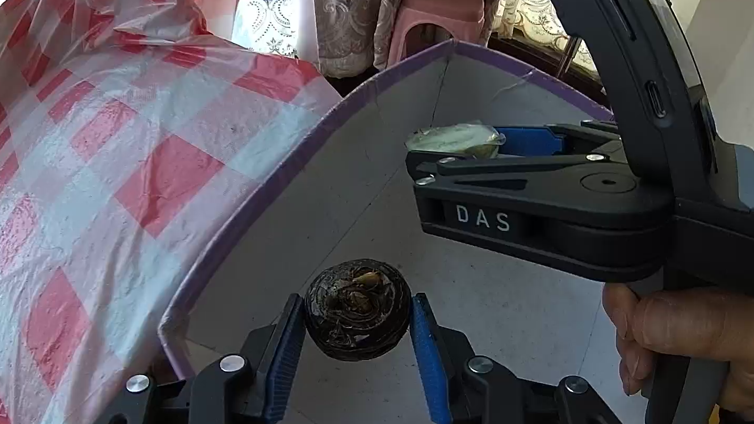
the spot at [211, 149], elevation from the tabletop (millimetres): 0
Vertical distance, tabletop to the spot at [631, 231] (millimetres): 80
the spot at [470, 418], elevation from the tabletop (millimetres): 54
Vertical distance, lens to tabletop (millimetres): 128
